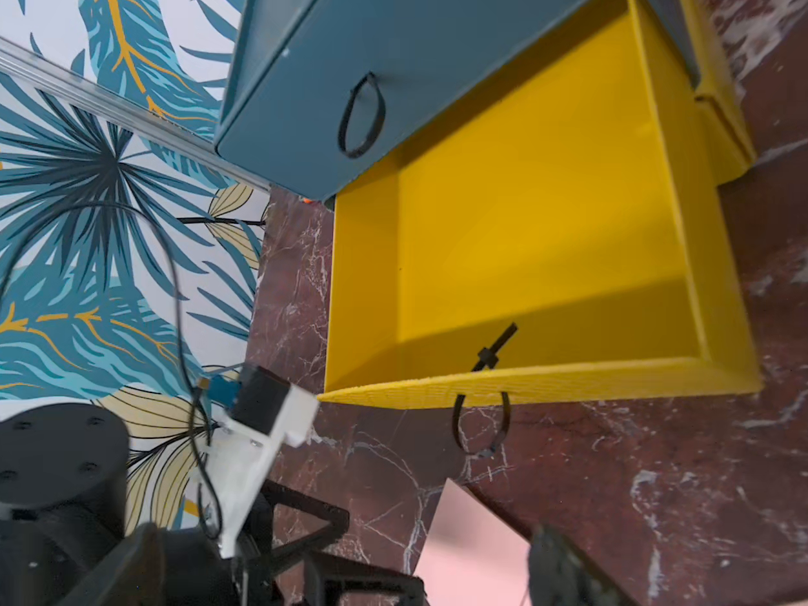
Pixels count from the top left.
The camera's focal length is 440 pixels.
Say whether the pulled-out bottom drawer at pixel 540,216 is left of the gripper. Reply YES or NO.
NO
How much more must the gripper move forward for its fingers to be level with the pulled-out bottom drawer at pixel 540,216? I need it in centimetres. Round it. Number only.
18
